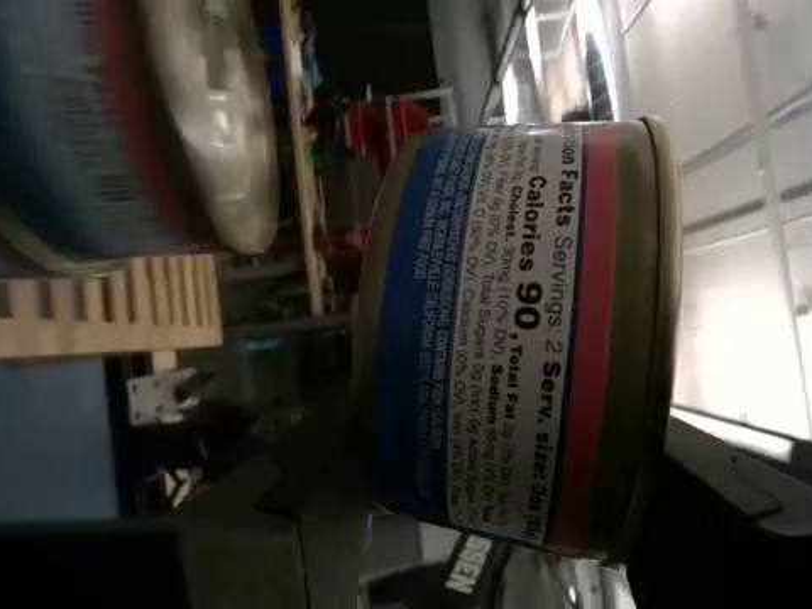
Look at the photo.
I'd like to know the width of the blue-and-red labelled can @ (518, 315). Use m.
0.045
How far back from the lens is the blue-and-red labelled can @ (518, 315)? Use m.
0.076
How long is the blue-and-red labelled can @ (518, 315)? Use m.
0.066
